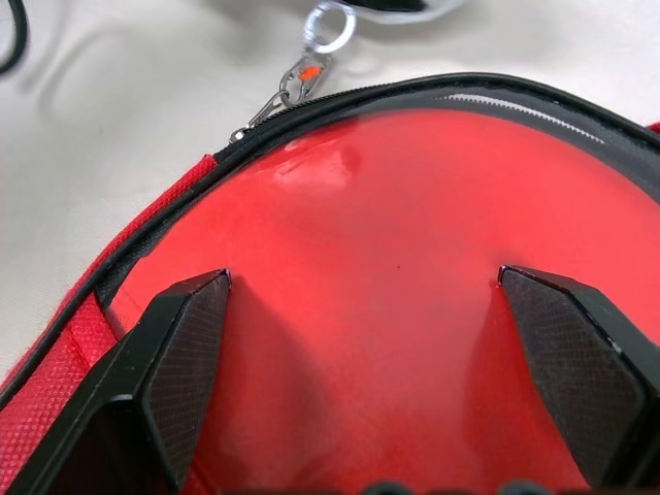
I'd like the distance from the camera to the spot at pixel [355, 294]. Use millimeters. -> about 102 mm
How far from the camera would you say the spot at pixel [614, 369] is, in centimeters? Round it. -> about 6 cm
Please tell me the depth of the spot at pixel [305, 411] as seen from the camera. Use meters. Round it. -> about 0.09 m
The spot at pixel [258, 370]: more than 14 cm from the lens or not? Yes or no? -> no
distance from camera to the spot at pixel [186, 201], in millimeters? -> about 113 mm
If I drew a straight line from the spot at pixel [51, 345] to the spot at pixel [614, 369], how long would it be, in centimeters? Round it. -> about 12 cm
